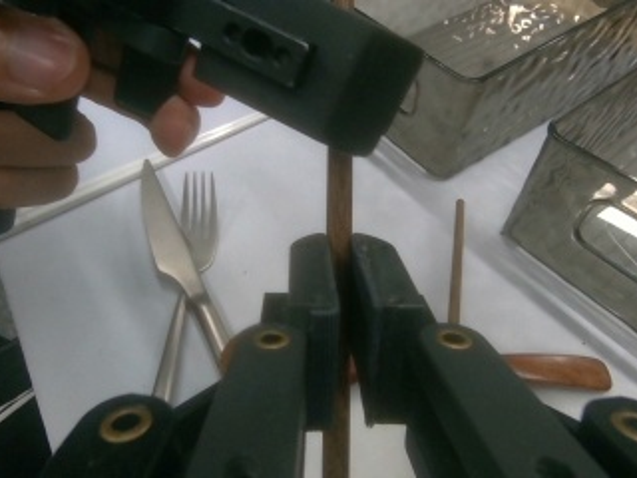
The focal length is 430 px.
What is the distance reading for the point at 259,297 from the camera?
241mm

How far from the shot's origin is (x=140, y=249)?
261 millimetres

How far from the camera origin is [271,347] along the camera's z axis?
6.5 centimetres

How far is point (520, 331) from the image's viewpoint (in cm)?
22.6

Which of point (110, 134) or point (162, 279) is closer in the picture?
point (162, 279)

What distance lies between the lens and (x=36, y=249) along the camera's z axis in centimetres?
26.3

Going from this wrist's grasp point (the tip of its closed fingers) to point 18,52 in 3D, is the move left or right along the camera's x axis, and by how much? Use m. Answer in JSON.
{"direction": "left", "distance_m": 0.081}

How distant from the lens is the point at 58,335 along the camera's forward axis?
229mm

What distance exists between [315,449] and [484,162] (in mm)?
213

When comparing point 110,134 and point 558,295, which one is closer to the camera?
point 558,295

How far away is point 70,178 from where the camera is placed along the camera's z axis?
0.167 meters

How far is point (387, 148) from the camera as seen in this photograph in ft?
1.012

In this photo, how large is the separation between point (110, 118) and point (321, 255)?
1.044 feet

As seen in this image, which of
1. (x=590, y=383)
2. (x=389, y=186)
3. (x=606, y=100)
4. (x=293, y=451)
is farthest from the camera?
(x=389, y=186)

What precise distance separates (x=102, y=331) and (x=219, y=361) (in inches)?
2.78

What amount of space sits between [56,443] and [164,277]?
9.6cm

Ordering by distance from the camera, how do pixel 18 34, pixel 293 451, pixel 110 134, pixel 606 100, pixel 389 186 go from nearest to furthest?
pixel 293 451 < pixel 18 34 < pixel 606 100 < pixel 389 186 < pixel 110 134

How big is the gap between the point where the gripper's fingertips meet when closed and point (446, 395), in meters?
0.058

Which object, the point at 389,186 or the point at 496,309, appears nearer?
the point at 496,309

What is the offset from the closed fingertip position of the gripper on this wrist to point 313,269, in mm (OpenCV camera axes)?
(-5, -1, -32)

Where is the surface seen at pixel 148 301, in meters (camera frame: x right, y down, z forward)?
(-0.096, 0.035, 0.240)

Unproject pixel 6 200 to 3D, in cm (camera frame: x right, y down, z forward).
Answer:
(-11.1, -1.4, 14.9)

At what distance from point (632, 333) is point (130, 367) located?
0.256m

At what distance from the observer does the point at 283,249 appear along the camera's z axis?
0.260 meters

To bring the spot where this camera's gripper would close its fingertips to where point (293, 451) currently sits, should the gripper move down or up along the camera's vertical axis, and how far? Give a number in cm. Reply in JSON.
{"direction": "down", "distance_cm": 1.6}

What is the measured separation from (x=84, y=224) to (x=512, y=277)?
264mm

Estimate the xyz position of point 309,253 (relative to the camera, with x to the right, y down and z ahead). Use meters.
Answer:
(-0.002, 0.003, 0.086)
